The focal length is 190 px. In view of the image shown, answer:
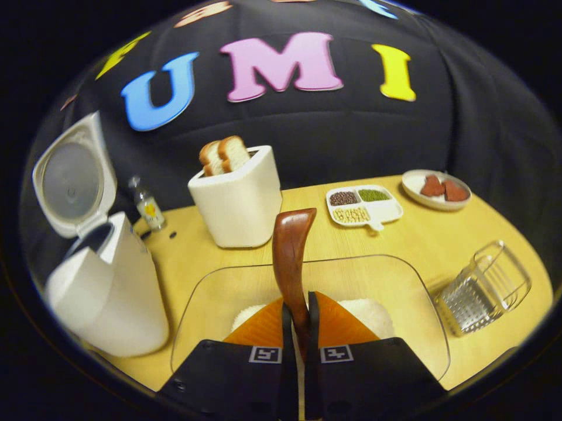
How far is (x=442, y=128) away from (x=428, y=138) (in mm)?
119

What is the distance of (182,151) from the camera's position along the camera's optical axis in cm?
55.3

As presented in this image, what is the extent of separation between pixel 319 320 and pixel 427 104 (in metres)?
0.870

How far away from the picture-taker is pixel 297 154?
1.922 feet

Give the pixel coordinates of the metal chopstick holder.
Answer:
(483, 286)

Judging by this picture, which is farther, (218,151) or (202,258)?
(202,258)

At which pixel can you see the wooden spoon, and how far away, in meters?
[291, 257], 0.092 meters

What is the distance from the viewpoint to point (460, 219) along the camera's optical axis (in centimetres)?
26.3

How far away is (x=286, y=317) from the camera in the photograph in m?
0.101

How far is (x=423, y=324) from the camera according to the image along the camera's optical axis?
13.6 cm

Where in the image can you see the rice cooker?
(106, 292)

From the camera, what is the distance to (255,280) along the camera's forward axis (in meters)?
0.278

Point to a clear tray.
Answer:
(217, 292)

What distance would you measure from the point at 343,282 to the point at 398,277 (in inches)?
3.37

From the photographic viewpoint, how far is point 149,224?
1.589 ft

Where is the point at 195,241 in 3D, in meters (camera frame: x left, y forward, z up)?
(0.208, 0.412, -0.082)

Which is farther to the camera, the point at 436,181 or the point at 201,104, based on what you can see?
the point at 201,104

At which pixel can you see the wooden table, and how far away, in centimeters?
(422, 234), 27.3 centimeters

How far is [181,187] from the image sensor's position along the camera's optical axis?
0.623 metres

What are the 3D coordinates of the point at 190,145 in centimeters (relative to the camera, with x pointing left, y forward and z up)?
(31.1, 54.4, 24.9)

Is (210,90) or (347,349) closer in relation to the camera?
(347,349)

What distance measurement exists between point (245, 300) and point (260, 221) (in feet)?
0.518

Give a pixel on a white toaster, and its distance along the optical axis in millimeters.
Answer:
(237,199), 302 millimeters
